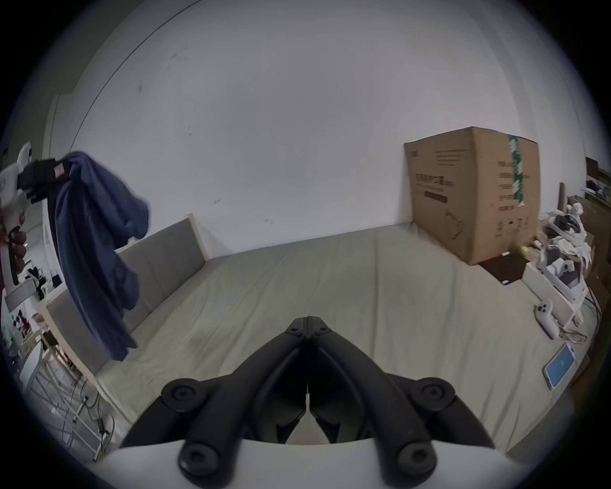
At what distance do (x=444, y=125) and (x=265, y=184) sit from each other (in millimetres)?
1255

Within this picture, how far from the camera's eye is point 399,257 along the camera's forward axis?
69.7 centimetres

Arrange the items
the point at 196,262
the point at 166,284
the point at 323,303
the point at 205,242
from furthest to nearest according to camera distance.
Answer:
the point at 205,242 > the point at 196,262 > the point at 166,284 > the point at 323,303

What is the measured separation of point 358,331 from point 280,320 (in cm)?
23.7

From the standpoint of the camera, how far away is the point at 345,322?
45.8 cm

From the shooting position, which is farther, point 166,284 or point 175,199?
point 175,199

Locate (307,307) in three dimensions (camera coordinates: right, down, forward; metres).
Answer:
(0.008, 0.201, 0.558)

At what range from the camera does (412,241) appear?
2.600 feet

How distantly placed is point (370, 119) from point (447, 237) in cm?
77.7

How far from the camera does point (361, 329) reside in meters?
0.423

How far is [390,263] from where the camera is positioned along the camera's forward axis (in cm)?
67.1

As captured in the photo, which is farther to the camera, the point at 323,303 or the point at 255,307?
the point at 255,307

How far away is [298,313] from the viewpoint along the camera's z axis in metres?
0.540

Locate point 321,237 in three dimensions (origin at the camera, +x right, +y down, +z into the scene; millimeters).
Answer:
(105, -45, 1144)

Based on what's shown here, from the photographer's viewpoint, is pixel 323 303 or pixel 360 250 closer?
pixel 323 303

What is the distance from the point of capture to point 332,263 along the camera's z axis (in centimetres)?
79.3

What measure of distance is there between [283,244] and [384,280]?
73.2 cm

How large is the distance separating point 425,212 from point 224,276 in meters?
1.165

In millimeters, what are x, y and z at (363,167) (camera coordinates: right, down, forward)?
(346, -459, 978)

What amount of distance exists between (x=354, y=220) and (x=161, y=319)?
1.205 metres

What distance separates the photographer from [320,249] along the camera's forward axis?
3.170 feet

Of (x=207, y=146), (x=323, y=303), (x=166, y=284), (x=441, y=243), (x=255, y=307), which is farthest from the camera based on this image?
(x=207, y=146)

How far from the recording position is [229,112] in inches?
35.55
